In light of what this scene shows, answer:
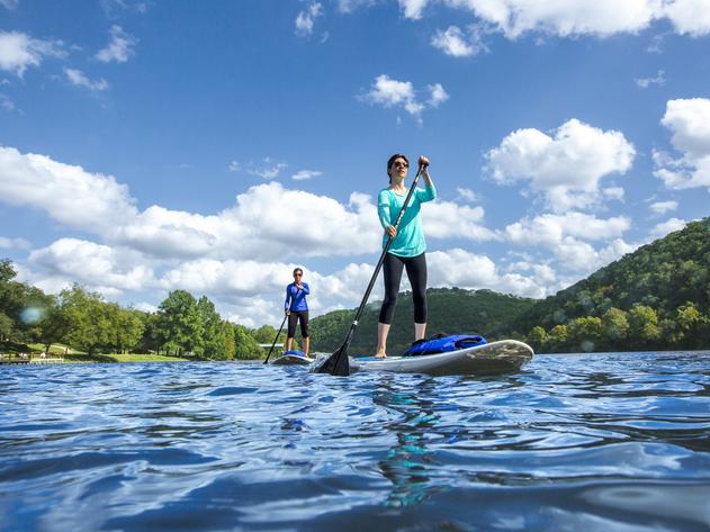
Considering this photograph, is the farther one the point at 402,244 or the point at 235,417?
the point at 402,244

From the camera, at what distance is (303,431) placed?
321cm

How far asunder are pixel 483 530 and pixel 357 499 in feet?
1.58

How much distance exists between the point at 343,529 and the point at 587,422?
7.24 feet

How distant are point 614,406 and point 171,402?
4208mm

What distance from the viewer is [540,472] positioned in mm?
1991

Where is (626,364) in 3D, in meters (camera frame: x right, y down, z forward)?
(5.92, 2.16, 10.84)

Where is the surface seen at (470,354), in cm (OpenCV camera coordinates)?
(151, 115, 657)

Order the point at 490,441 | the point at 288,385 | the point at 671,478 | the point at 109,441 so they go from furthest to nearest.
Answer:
1. the point at 288,385
2. the point at 109,441
3. the point at 490,441
4. the point at 671,478

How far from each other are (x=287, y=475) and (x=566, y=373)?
21.7 ft

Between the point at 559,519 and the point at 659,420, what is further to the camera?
the point at 659,420

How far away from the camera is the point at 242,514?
1699 millimetres

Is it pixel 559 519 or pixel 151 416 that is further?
pixel 151 416

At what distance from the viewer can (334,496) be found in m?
1.82

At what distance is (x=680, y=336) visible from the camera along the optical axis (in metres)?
70.2

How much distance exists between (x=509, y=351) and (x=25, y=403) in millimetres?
5679

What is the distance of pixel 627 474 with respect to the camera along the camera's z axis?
190cm

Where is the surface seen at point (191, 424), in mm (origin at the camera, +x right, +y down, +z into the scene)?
(-1155, 1131, 3762)

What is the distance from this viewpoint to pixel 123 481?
2.18 meters

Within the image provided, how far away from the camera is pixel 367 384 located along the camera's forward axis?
610 cm

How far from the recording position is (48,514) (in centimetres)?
180

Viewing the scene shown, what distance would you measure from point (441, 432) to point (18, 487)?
2.00 metres

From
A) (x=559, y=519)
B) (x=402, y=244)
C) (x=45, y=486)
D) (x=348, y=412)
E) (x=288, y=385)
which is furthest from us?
(x=402, y=244)
